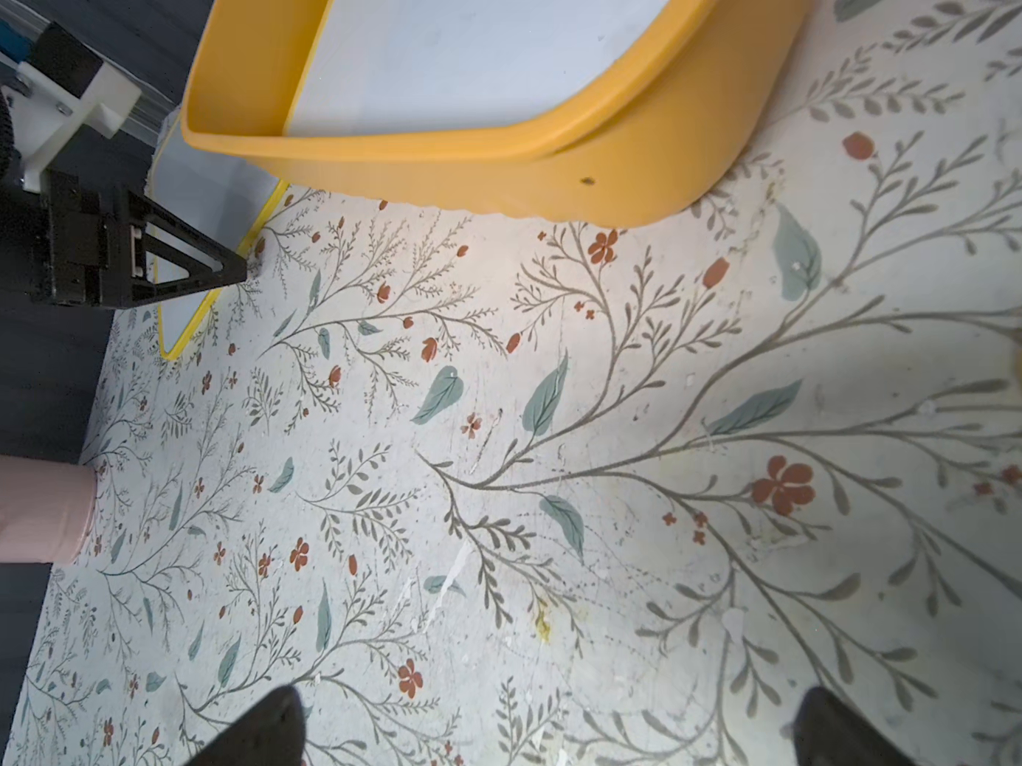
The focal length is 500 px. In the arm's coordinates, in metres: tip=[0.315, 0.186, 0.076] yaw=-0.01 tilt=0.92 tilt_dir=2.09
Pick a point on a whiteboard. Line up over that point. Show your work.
Whiteboard: pixel (417, 66)
Spot straight below the gripper: (680, 676)
Offset right in the image ≈ -0.104 m
Offset up in the image ≈ 0.256 m
Image right, in the arm's axes = (cos(yaw), sin(yaw)) = (cos(-0.01), sin(-0.01)) = (1.000, -0.010)
Image up, in the arm's axes = (-sin(yaw), cos(yaw)) = (0.010, 1.000)
Move = offset right × image right + offset up × image up = -0.104 × (1.000, -0.010) + 0.256 × (0.010, 1.000) = (-0.101, 0.257) m
Target = tip + move = (0.315, 0.186) + (-0.101, 0.257) = (0.214, 0.443) m
Distance to move = √((-0.101)² + 0.257²) = 0.276 m
Lined up already (within 0.02 m)? 0.276 ≥ 0.02, so no
